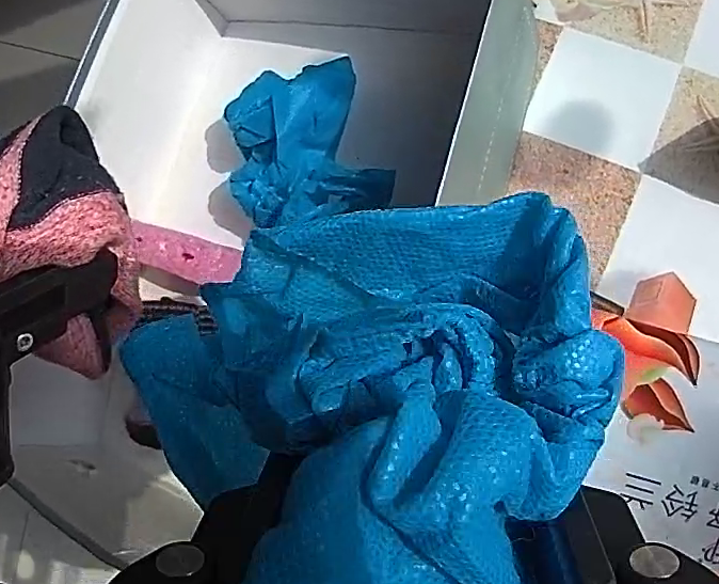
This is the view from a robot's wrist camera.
Weighing pixel (390, 285) against pixel (340, 483) for camera distance, the nearer is pixel (340, 483).
In this image, pixel (283, 219) is behind pixel (315, 467) by roughly 0.209m.
In the real scene, pixel (340, 483) and pixel (315, 467) are separated by 0.006m, point to point.
In this image, pixel (490, 167) is behind pixel (509, 356) by roughly 0.169m.
From the viewpoint of this photo, pixel (369, 541) is 0.077m away.
Taking depth into account, pixel (490, 167) and pixel (283, 219) are 0.096m apart.
